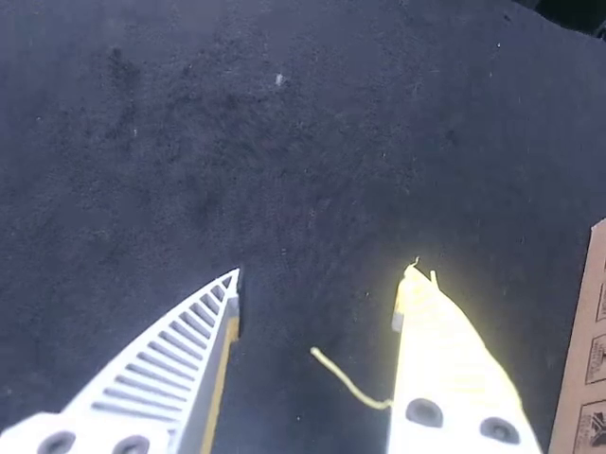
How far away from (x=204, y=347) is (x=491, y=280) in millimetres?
160

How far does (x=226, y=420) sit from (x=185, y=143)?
128mm

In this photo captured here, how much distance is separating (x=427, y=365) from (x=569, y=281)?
0.549 feet

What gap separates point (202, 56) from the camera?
0.808 feet

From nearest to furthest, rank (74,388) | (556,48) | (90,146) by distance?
(74,388), (90,146), (556,48)

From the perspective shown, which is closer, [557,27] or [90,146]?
[90,146]

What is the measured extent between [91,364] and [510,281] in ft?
0.619

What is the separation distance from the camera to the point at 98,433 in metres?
0.070

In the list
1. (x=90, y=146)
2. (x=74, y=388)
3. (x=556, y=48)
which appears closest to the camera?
(x=74, y=388)

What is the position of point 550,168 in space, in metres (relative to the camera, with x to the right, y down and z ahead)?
(0.154, -0.031, 0.257)

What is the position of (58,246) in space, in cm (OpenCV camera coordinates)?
(-9.6, 1.0, 17.8)

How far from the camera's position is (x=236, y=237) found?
0.194 meters

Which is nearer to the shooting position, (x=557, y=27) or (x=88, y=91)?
(x=88, y=91)

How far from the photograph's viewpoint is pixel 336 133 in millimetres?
237

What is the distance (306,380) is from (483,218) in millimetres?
128

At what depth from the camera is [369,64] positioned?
10.73 inches

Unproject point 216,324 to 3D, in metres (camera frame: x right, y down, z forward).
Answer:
(-0.018, 0.025, 0.105)

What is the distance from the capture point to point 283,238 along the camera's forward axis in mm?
198

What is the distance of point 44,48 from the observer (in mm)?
228

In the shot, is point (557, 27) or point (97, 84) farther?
point (557, 27)

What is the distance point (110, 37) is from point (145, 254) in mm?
136

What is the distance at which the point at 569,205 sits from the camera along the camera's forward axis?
245 millimetres

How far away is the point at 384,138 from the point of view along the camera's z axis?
243mm
